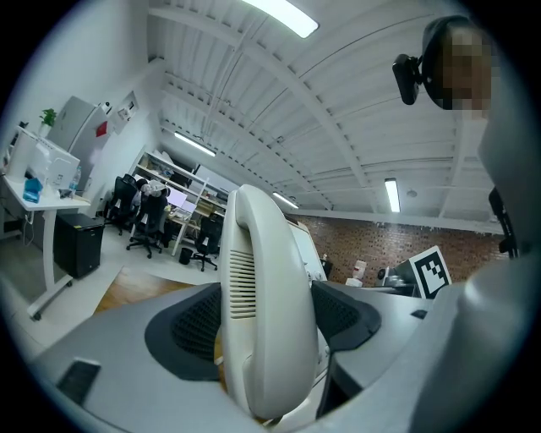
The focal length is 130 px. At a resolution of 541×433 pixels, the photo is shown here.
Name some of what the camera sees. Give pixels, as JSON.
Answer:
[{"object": "handset", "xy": [262, 287]}]

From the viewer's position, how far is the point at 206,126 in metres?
2.51

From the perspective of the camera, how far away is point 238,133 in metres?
2.28

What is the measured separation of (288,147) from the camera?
7.955 ft

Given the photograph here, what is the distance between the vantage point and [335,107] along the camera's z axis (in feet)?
4.19

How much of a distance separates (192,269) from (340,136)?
10.889 ft

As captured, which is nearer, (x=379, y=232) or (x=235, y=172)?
(x=379, y=232)

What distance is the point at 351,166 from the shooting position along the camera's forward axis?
189.7 centimetres

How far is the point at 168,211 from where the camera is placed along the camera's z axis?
1872 mm

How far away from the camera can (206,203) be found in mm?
3355

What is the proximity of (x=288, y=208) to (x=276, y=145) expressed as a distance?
307.0cm

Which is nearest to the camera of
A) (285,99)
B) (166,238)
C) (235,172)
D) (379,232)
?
(285,99)

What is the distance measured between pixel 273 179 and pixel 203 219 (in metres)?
2.60

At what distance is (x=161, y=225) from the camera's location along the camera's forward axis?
1.73 metres

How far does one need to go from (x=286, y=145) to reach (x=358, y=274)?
3.19m

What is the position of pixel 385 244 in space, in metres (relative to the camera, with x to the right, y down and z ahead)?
(2.850, 0.752, 2.415)

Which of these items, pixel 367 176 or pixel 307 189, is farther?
pixel 307 189

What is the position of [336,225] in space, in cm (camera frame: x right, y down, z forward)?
(210.1, 35.5, 370.4)
